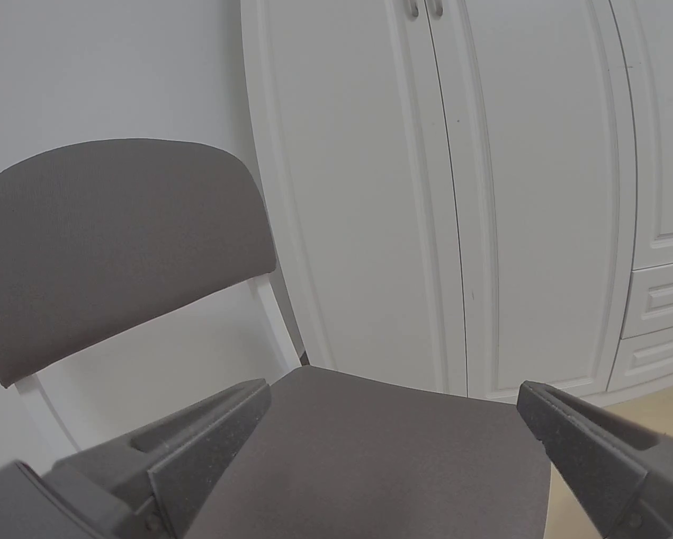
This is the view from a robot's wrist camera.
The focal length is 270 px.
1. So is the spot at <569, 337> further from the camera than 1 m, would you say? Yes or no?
No
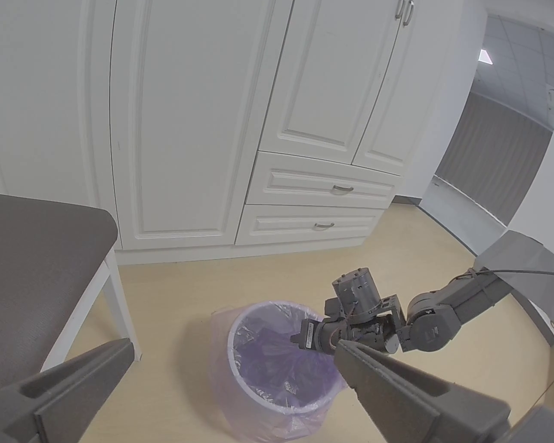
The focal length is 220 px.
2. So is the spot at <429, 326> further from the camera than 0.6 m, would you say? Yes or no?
No
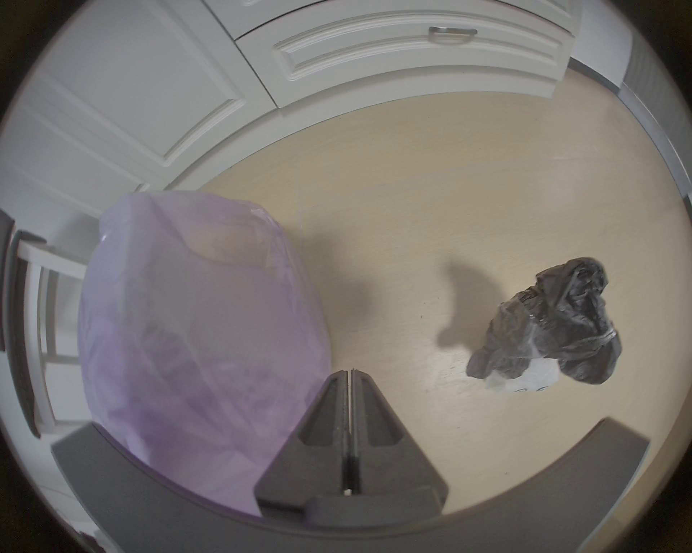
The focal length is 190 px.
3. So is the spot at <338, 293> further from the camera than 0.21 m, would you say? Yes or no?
Yes
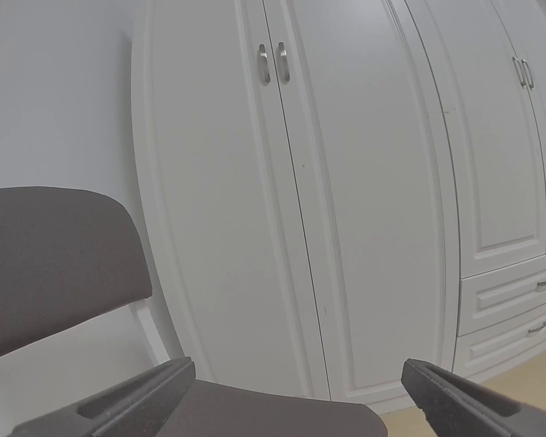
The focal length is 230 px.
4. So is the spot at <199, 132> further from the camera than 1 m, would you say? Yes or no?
No
